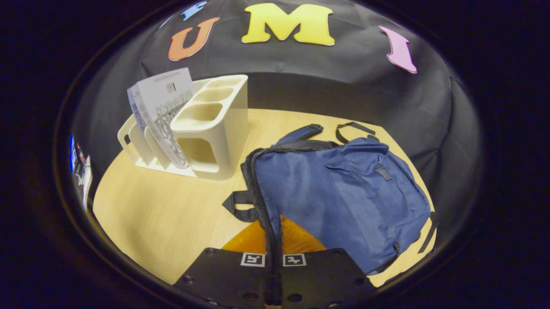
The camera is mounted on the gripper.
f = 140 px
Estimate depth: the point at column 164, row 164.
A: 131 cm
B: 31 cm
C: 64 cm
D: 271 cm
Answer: B
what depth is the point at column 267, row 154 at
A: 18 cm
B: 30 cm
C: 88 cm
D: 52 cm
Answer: B
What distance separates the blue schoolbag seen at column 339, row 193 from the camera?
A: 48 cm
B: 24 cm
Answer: B
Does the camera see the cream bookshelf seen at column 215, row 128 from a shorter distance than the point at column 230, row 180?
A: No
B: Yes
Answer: B
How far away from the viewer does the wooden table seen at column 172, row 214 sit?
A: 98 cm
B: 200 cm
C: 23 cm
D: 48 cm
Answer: C
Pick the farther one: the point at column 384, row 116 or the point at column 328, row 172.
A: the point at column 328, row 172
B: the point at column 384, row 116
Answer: B
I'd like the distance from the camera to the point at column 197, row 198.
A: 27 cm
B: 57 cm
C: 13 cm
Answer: A
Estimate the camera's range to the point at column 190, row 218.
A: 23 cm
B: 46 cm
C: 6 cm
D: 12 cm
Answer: A
